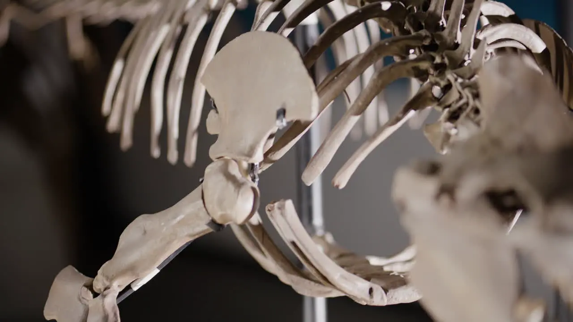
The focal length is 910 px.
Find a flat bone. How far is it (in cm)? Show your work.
Location: (267, 96)
Edges: (229, 157), (280, 36)
Size in pixels = √((280 − 229)² + (157 − 36)²) = 131 px
Actual size ≈ 21.9 cm
Distance from the camera = focal length × actual size / size in pixels = 910 × 21.9 / 131 = 152.1 cm
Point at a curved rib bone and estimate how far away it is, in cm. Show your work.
Location: (343, 84)
Edges: (261, 164), (425, 31)
Size in pixels = √((425 − 261)² + (164 − 31)²) = 211 px
Actual size ≈ 36.2 cm
Distance from the camera = focal length × actual size / size in pixels = 910 × 36.2 / 211 = 156.1 cm
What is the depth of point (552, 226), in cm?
108.7
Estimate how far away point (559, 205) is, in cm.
108.6
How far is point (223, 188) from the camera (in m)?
1.513
